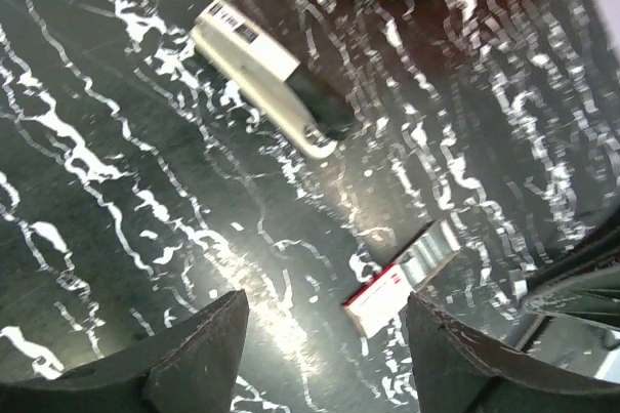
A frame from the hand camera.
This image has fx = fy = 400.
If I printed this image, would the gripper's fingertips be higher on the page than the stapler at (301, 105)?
No.
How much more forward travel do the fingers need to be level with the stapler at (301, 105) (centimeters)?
Estimated 21.5 centimeters.
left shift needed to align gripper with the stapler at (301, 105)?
yes
